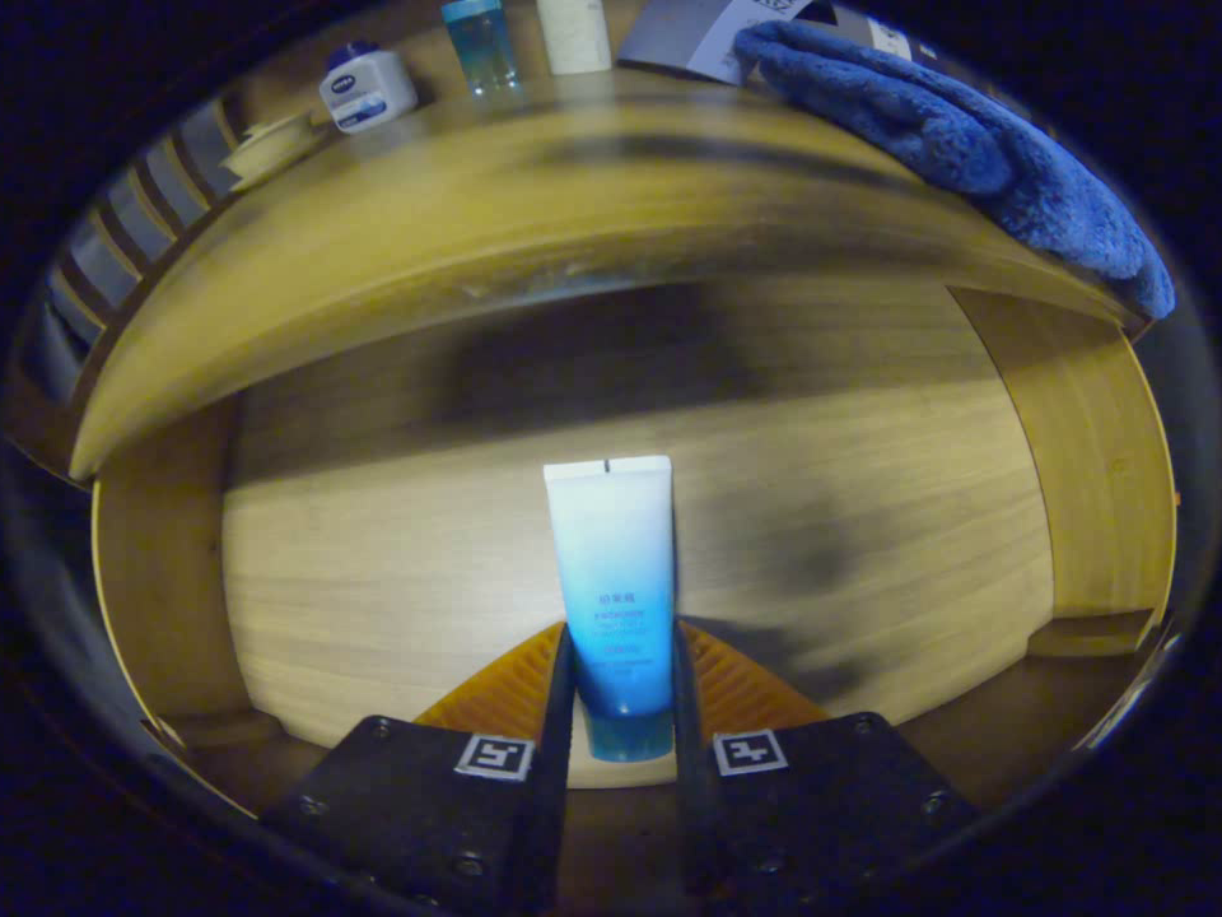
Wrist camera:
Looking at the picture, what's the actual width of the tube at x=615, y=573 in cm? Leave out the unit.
3.6
